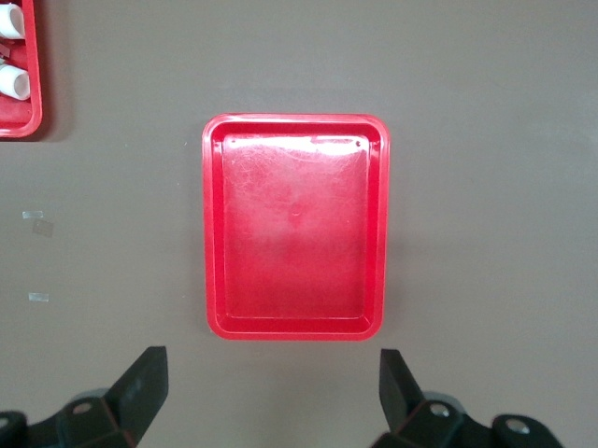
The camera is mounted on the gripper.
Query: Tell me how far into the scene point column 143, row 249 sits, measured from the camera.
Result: 55.9cm
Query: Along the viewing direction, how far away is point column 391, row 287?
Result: 56.5cm
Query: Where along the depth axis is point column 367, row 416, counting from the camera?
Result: 59.4cm
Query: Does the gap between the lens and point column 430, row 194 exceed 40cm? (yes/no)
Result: yes
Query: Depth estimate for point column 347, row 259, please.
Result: 55.8cm
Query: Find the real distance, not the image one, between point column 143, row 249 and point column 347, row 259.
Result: 31.6cm
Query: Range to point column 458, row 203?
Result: 54.8cm
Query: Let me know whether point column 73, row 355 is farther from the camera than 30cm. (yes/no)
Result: yes
